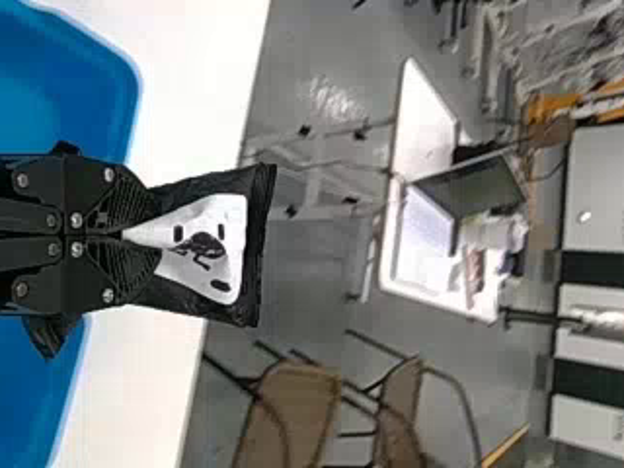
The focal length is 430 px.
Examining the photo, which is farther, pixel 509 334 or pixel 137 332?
pixel 509 334

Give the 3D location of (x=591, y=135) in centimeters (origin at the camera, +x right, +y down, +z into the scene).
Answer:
(570.8, -201.8, 884.5)

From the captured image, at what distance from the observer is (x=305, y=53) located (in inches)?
75.57

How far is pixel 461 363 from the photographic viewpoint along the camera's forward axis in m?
4.014

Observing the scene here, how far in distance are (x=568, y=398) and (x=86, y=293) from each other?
33.488 ft

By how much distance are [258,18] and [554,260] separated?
31.975ft

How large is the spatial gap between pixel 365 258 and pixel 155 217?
2215mm

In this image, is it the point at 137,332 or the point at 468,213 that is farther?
the point at 468,213

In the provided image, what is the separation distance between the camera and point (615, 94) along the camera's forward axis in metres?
5.138

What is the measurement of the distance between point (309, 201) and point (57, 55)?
101.6 centimetres

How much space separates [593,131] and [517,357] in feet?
17.738

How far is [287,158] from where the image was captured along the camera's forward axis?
1.829 m

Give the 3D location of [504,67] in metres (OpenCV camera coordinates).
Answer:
(2.021, -1.764, 4.530)

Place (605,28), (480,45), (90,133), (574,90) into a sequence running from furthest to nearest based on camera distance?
1. (574,90)
2. (480,45)
3. (605,28)
4. (90,133)

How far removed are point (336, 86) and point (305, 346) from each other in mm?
1280

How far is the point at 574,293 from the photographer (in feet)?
28.818

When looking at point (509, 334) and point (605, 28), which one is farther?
point (509, 334)

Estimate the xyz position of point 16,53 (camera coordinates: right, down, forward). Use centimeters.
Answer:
(-21.9, -13.4, 30.1)

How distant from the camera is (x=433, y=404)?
372.4 centimetres

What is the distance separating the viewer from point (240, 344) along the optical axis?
162.2 cm

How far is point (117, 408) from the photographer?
40.9 centimetres

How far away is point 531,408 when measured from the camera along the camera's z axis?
24.590ft

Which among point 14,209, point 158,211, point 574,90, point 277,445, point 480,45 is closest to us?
point 14,209
